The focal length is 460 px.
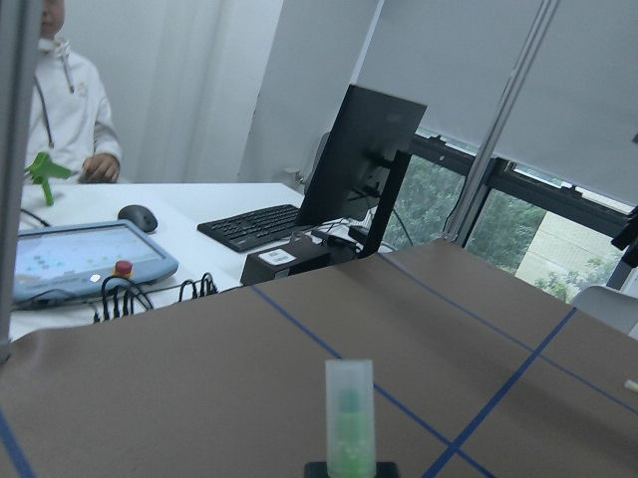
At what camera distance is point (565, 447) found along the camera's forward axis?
58.4 centimetres

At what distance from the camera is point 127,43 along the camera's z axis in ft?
6.324

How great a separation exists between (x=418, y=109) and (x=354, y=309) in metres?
0.598

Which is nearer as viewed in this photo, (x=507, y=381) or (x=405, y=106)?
(x=507, y=381)

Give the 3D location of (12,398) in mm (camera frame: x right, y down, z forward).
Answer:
(-271, 140, 407)

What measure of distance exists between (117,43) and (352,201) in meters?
1.419

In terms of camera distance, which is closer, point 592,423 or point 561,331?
point 592,423

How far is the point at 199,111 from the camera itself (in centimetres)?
229.0

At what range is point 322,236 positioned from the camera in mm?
1048

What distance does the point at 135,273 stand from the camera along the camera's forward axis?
802mm

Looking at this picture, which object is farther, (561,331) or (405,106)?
(405,106)

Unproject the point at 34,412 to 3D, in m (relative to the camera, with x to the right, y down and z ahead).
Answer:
(-0.249, 0.150, 0.402)

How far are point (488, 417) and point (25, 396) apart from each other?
1.700ft

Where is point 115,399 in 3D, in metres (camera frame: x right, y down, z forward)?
(-0.195, 0.152, 0.441)

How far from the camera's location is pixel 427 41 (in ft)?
6.646

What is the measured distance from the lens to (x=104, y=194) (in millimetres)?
1108

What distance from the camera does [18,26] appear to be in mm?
347

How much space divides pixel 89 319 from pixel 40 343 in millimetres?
240

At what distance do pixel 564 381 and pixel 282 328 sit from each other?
0.459 meters

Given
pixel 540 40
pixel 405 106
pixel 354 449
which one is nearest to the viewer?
pixel 354 449

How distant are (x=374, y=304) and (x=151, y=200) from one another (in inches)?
26.81

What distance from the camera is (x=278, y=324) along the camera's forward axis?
628mm

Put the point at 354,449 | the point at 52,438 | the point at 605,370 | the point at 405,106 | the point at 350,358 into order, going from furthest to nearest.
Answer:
1. the point at 405,106
2. the point at 605,370
3. the point at 350,358
4. the point at 52,438
5. the point at 354,449
